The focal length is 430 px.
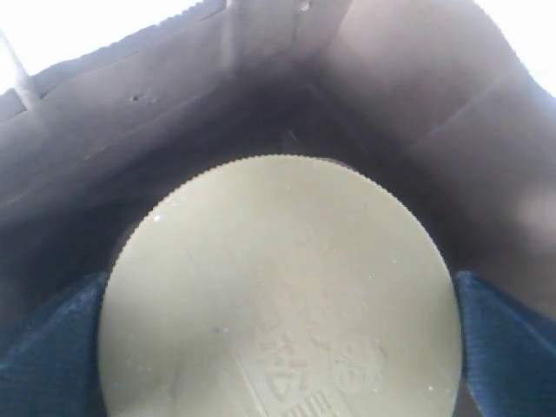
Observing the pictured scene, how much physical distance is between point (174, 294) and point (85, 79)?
0.08 m

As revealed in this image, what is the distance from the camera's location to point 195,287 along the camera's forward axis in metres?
0.11

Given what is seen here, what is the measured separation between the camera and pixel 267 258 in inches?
4.32

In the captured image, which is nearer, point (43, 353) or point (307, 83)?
point (43, 353)

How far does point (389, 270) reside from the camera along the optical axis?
112mm

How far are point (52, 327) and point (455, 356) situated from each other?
95 millimetres

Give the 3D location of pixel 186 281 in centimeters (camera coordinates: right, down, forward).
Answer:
(-2.2, 2.3, 10.6)

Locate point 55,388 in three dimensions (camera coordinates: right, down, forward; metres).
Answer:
(-0.046, 0.041, 0.090)

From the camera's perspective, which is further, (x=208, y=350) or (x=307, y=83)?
(x=307, y=83)

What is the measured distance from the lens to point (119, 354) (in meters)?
0.10

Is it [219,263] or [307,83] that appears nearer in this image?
[219,263]

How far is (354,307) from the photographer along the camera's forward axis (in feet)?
0.36

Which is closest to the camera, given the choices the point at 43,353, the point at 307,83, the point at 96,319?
the point at 43,353

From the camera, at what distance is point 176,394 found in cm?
10.1

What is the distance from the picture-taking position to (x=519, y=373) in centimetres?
8.8

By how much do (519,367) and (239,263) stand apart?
65 millimetres

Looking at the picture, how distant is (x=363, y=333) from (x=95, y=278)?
0.07m

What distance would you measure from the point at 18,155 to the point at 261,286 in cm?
10.7

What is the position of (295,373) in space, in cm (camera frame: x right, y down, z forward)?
(0.5, 4.4, 10.4)

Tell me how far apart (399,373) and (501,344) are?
25 millimetres

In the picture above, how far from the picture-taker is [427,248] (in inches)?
4.51

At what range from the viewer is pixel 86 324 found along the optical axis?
0.335ft

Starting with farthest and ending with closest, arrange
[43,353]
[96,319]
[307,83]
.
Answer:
[307,83]
[96,319]
[43,353]
